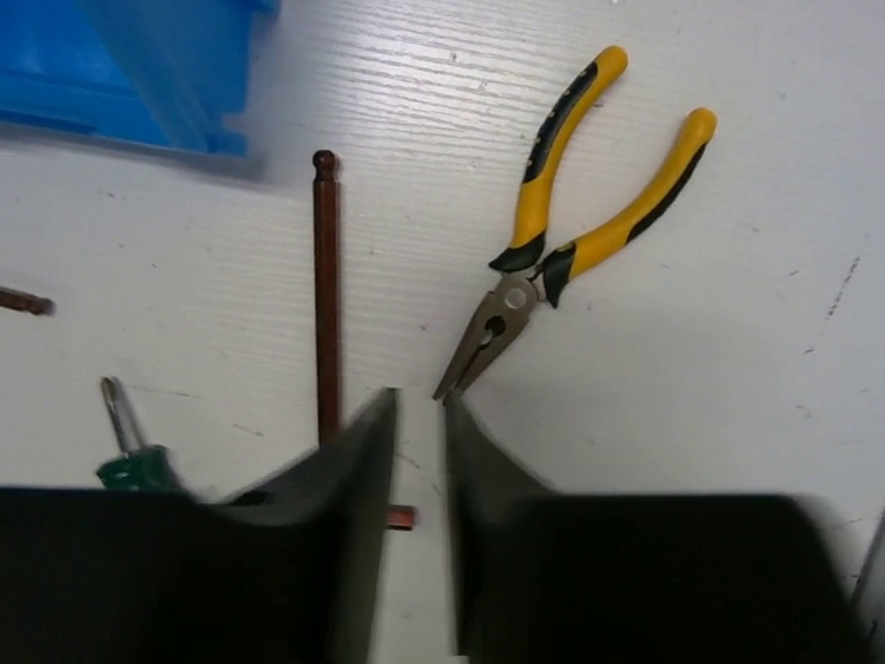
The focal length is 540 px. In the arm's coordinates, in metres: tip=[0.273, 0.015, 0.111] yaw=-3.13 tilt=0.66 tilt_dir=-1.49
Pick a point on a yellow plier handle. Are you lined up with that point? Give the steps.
Yellow plier handle: at (523, 252)
Going straight down, the gripper lands at: (442, 327)
Offset right in the picture ≈ 0.034 m
Offset up in the picture ≈ 0.035 m
Picture right, in the arm's axes = (cos(yaw), sin(yaw)) = (cos(-3.13), sin(-3.13)) = (-1.000, -0.012)
Picture up, in the arm's axes = (-sin(yaw), cos(yaw)) = (0.012, -1.000)
Move = offset right * picture right + offset up * picture up = 0.034 * (-1.000, -0.012) + 0.035 * (0.012, -1.000) = (-0.034, -0.035) m
Goal = tip + move = (0.273, 0.015) + (-0.034, -0.035) = (0.239, -0.020) m
Distance to move = sqrt((-0.034)^2 + (-0.035)^2) = 0.049 m
Lined up (within 0.02 m)? 0.049 >= 0.02, so no
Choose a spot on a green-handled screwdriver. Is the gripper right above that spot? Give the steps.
Green-handled screwdriver: at (143, 469)
Going straight down, the gripper lands at: (442, 327)
Offset right in the picture ≈ -0.141 m
Offset up in the picture ≈ -0.068 m
Picture right, in the arm's axes = (cos(yaw), sin(yaw)) = (cos(-3.13), sin(-3.13)) = (-1.000, -0.012)
Picture up, in the arm's axes = (-sin(yaw), cos(yaw)) = (0.012, -1.000)
Move = offset right * picture right + offset up * picture up = -0.141 * (-1.000, -0.012) + (-0.068) * (0.012, -1.000) = (0.140, 0.070) m
Goal = tip + move = (0.273, 0.015) + (0.140, 0.070) = (0.413, 0.085) m
Distance to move = sqrt(0.140^2 + 0.070^2) = 0.157 m
Lined up (within 0.02 m)? 0.157 >= 0.02, so no
